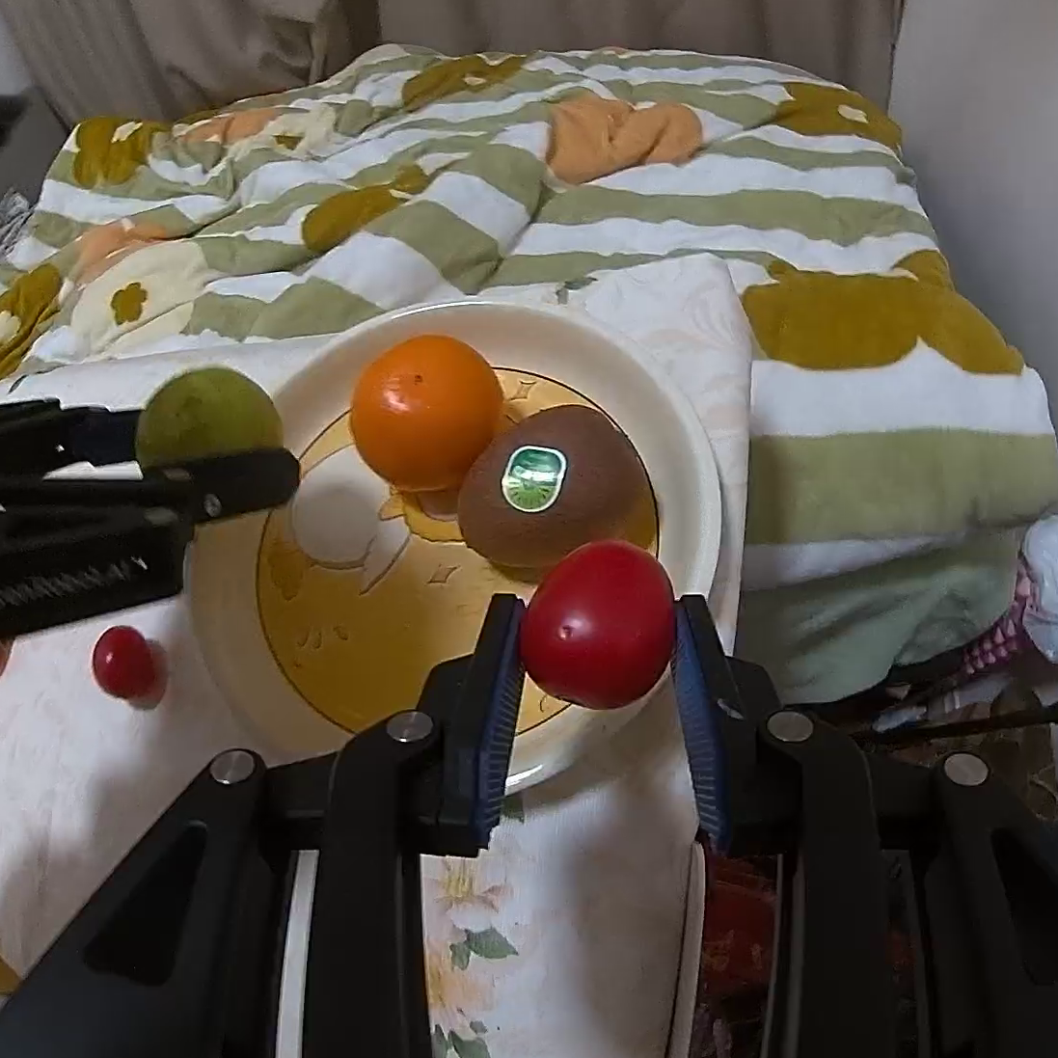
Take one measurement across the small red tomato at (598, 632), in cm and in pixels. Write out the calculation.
Physical span ≈ 3.4 cm
Edges: (575, 703), (628, 543)
Apparent span = √((628 − 575)² + (703 − 543)²) = 169 px
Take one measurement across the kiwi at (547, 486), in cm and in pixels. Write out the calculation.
Physical span ≈ 6.3 cm
Edges: (458, 522), (636, 452)
Apparent span = √((636 − 458)² + (522 − 452)²) = 191 px
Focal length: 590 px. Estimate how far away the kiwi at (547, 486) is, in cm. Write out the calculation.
Depth = focal length × physical span / apparent span = 590 × 6.3 / 191 = 19.5 cm
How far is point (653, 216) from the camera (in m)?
0.636
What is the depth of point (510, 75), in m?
0.878
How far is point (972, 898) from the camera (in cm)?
4.1
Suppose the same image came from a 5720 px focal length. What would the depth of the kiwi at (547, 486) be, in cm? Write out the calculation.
Depth = focal length × physical span / apparent span = 5720 × 6.3 / 191 = 188.7 cm
